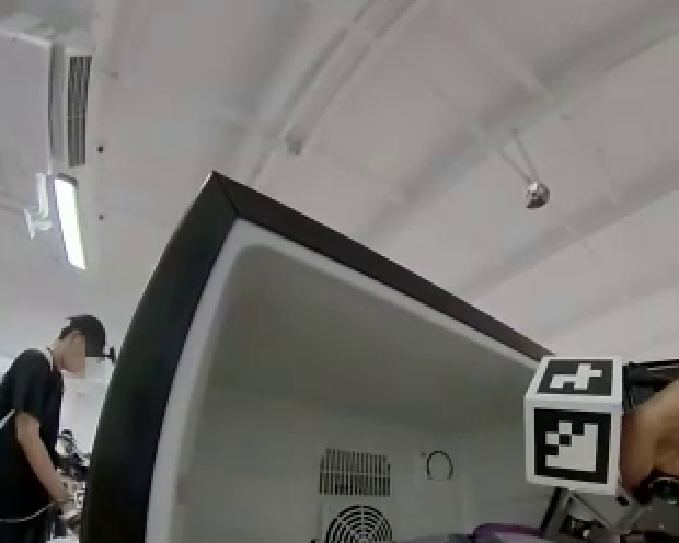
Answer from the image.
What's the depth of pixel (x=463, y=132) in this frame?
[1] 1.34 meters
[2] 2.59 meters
[2] 2.59 meters

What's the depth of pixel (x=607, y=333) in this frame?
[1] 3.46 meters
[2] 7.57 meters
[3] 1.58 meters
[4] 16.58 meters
[1] 3.46 meters

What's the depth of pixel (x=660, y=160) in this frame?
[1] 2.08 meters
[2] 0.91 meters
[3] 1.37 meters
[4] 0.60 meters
[1] 2.08 meters

